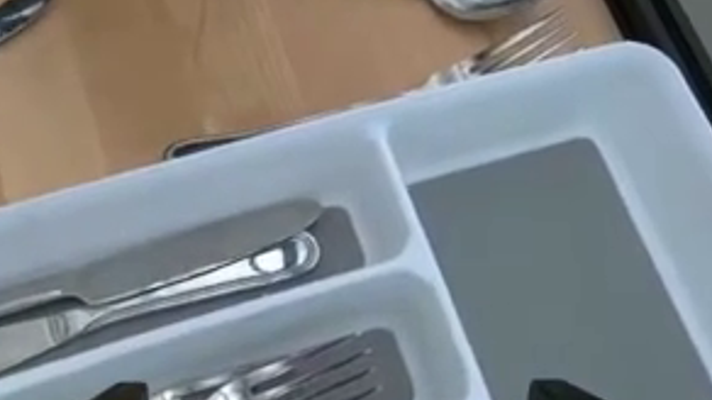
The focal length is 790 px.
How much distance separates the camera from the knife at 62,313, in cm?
30 centimetres.

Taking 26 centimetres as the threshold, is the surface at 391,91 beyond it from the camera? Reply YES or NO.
YES.

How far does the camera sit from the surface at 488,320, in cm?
32 centimetres.

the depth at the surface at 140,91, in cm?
36 centimetres.

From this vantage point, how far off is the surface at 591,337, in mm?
330 millimetres.

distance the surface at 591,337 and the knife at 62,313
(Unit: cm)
21 centimetres.

